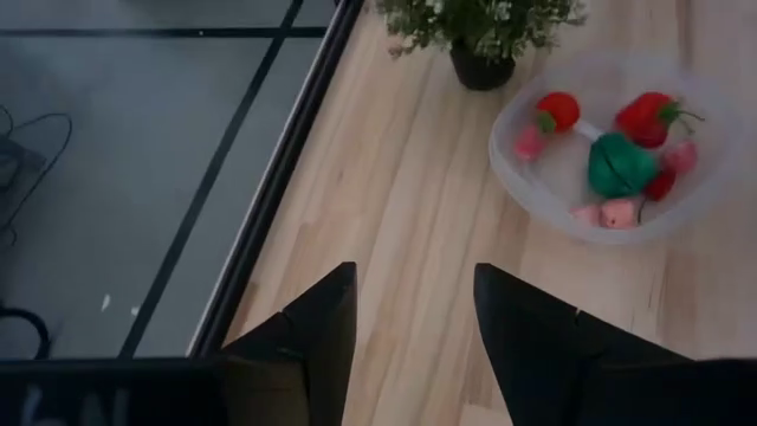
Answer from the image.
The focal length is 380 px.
> With x increasing rightward, is the step dx from the container at column 606, row 78 to the image centre positive?
no
> Should I tell someone to clear more table space for the container at column 606, row 78 than for the red toy fruit at column 558, row 108?
yes
